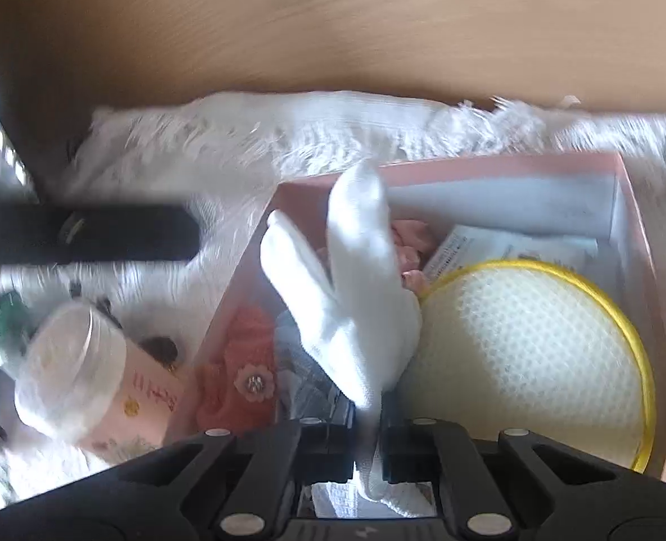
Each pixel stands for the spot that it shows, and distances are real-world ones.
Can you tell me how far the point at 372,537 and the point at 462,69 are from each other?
260 millimetres

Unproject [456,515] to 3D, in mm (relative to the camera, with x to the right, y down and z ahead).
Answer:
(19, 38, 54)

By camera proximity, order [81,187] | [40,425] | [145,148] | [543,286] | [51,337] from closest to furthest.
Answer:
[543,286] < [40,425] < [51,337] < [145,148] < [81,187]

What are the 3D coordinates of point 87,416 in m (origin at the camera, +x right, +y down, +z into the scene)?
(-0.120, 0.067, 0.168)

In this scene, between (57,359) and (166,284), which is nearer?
(57,359)

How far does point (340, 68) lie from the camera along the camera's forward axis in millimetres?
269

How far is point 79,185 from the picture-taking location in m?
0.367

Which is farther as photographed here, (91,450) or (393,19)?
(393,19)

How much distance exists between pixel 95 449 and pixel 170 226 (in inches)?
7.15

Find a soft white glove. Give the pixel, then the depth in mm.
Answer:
(361, 295), 120 mm

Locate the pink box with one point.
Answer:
(637, 216)

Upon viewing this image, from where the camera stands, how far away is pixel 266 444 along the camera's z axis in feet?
0.270

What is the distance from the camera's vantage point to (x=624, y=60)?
17.7cm

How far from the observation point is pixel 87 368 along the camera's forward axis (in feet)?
0.554

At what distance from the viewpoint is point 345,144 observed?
10.07 inches

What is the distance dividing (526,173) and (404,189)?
0.066 meters

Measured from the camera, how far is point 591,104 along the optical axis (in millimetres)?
209

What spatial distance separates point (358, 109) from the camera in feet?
0.828

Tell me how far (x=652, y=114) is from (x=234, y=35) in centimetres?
29.2
